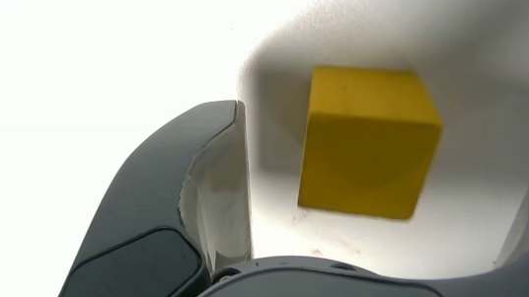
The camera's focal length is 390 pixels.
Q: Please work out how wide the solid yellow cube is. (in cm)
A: 4.0
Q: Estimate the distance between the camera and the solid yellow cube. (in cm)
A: 11.8
